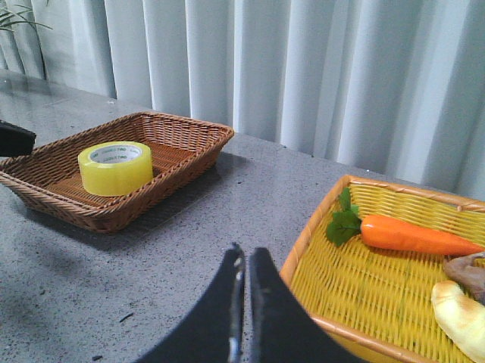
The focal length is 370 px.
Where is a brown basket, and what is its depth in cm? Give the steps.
Location: (186, 162)
Edges: (29, 206), (233, 133)
Size in the image = √((233 - 29)² + (206 - 133)²) = 217 px
Real size ≈ 34.1 cm
Depth = focal length · real size / size in the image = 370 · 34.1 / 217 = 58.1 cm
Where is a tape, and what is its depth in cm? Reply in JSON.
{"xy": [116, 167], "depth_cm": 54.9}
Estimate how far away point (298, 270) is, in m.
0.370
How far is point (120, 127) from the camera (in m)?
0.724
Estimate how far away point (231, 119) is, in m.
0.899
